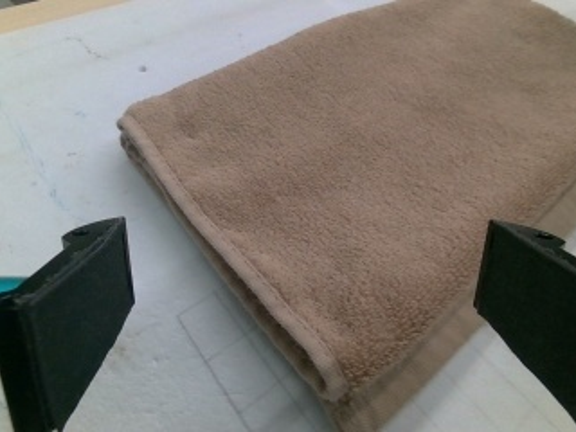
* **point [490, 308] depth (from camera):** 10 centimeters
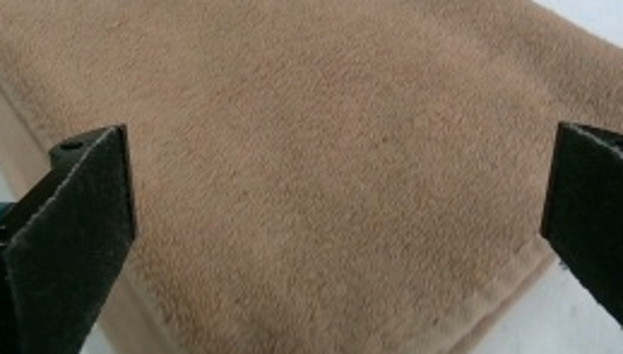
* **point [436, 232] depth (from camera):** 16 centimeters
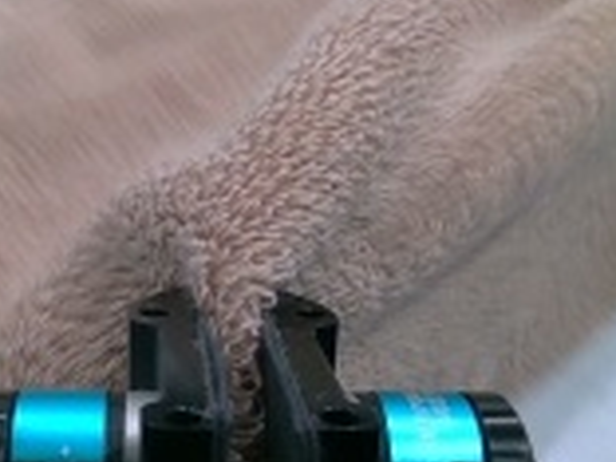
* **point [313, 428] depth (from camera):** 8 centimeters
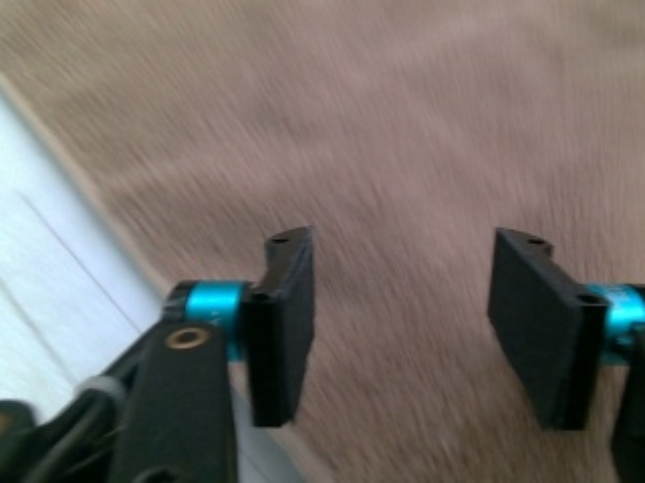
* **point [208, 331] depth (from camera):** 7 centimeters
